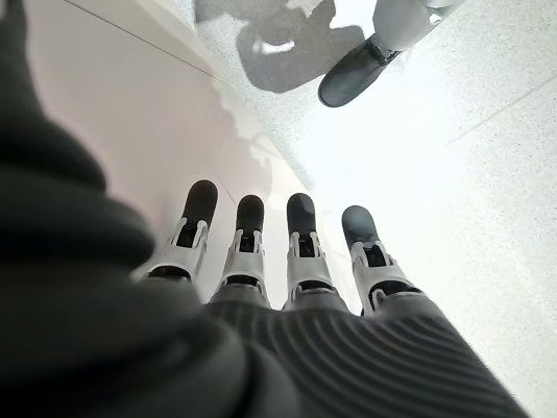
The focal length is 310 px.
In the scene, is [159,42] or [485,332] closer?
[159,42]

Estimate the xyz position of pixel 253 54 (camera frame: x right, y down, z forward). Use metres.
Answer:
(-0.043, -0.268, 0.536)

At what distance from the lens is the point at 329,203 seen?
0.59 m

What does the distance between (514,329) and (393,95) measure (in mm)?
490

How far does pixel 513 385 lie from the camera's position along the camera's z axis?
2.107ft

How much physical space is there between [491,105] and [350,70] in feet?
0.80

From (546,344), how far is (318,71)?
657 millimetres

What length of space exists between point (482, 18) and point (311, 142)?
32.4 centimetres

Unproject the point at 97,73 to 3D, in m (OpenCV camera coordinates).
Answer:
(-0.091, -0.069, 0.148)

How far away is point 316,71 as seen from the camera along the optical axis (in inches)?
21.31

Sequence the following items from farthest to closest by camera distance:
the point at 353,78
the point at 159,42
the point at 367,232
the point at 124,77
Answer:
the point at 353,78 → the point at 159,42 → the point at 124,77 → the point at 367,232

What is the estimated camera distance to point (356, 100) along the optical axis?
553 millimetres

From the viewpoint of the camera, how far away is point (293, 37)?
0.53 metres

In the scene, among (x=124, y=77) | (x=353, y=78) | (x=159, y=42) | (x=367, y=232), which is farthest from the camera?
(x=353, y=78)

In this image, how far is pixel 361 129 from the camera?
1.842 feet

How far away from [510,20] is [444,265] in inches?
16.35

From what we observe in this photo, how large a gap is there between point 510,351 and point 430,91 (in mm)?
511

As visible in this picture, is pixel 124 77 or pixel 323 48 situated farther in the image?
pixel 323 48

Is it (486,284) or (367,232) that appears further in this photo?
(486,284)

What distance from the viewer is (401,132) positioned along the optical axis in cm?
56.0

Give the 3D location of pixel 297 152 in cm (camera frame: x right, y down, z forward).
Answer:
(3.5, -10.3, 57.3)

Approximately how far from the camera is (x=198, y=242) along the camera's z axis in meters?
0.11

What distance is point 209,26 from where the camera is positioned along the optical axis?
20.73 inches
